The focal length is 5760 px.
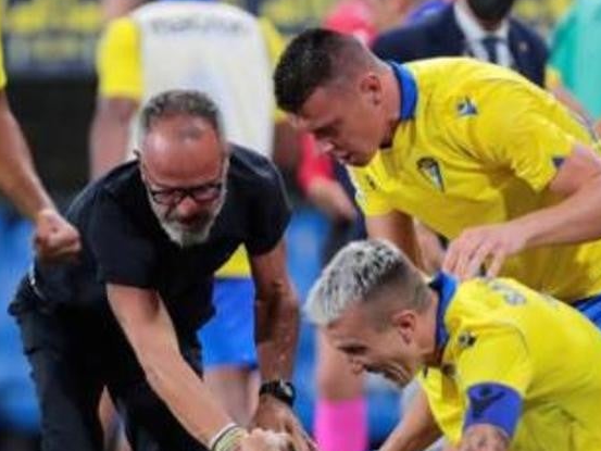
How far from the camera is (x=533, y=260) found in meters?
16.1

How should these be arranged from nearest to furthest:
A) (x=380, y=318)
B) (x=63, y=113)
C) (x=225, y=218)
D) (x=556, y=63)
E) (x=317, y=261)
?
(x=380, y=318), (x=225, y=218), (x=556, y=63), (x=317, y=261), (x=63, y=113)

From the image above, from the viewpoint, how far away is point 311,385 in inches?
1190

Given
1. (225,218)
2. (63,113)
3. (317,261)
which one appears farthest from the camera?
(63,113)

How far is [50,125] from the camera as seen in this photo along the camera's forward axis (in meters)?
36.2

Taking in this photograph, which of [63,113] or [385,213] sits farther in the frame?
[63,113]

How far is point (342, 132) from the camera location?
15.2 m

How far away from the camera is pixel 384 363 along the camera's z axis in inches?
547

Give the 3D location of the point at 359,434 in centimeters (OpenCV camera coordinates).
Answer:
(24, 85, 2362)

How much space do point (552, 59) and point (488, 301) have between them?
9815 millimetres

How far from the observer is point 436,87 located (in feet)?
50.9

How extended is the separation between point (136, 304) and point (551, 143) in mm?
1459

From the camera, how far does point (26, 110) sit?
36.0 metres

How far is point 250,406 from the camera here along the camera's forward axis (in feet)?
70.9

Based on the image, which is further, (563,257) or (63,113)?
(63,113)

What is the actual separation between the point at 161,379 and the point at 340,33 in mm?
1106

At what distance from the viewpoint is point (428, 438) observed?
14896 mm

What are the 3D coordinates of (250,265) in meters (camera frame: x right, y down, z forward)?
(-0.15, 0.12, 16.94)

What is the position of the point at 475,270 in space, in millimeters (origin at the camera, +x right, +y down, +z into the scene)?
(445, 113, 14674)

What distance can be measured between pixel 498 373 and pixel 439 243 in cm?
569

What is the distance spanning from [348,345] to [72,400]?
3385 mm

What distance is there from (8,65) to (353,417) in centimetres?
870

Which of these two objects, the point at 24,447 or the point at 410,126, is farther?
the point at 24,447
